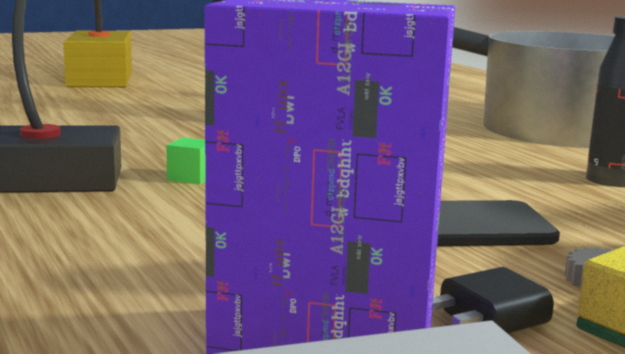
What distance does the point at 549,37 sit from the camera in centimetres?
95.1

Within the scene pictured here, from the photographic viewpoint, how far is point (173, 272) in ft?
1.596

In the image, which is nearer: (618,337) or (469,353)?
(469,353)

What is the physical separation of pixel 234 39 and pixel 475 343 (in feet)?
0.504

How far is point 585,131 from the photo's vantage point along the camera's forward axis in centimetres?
81.3

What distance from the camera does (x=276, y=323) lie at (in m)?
0.372

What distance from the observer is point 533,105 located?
2.699 feet

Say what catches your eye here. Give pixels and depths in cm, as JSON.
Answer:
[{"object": "pot", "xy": [539, 82], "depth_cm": 81.4}]

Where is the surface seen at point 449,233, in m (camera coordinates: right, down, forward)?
(0.089, 0.036, 0.542)

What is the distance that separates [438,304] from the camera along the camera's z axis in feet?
1.408

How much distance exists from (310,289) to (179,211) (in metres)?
0.249

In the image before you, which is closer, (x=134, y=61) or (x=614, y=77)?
(x=614, y=77)

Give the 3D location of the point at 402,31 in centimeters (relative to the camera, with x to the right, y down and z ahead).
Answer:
(3.5, -5.7, 32.7)

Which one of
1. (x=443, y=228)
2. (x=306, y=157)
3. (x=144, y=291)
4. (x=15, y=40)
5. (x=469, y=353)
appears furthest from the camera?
(x=15, y=40)

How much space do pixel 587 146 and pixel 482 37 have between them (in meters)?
0.162

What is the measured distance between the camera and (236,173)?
0.357 metres

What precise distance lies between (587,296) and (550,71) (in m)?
0.424

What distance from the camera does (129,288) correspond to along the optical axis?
46.2 centimetres
